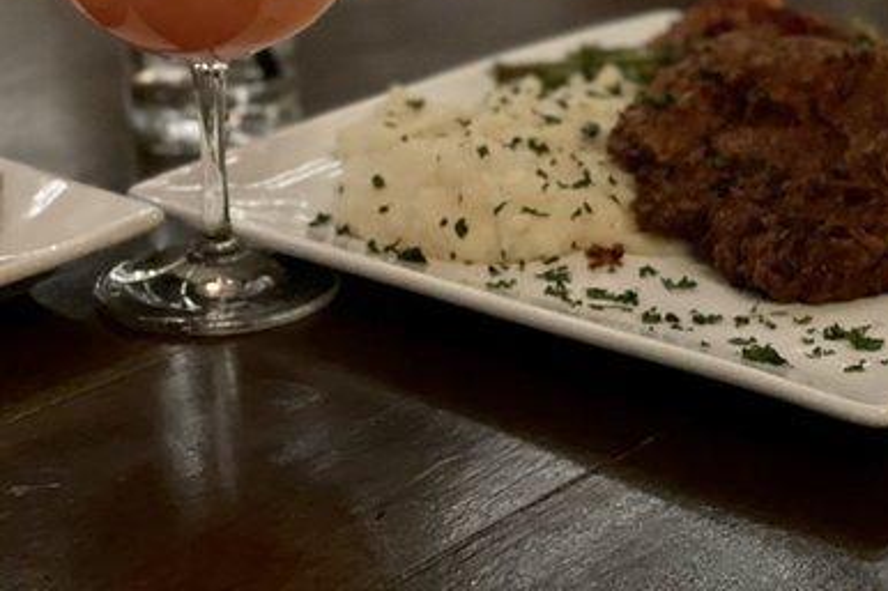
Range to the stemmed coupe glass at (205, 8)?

90.8 cm

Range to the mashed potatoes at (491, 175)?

94.5 cm

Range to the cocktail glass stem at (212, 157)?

94.7 cm

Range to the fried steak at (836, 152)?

93.5 cm

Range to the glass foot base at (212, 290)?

94.6 cm

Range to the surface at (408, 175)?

94.6 cm

